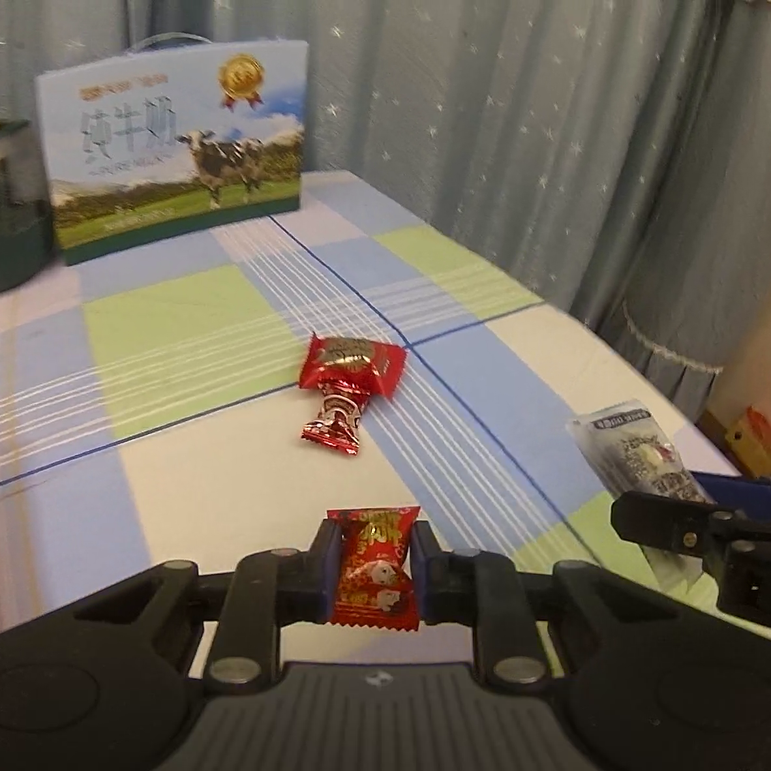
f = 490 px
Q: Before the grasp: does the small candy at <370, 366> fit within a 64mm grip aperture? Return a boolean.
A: true
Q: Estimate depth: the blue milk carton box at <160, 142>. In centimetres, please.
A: 38.5cm.
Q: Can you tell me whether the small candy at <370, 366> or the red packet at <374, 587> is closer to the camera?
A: The red packet.
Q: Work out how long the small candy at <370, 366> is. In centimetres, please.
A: close to 6.5cm
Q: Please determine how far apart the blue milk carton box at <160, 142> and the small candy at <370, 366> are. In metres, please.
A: 0.320m or so.
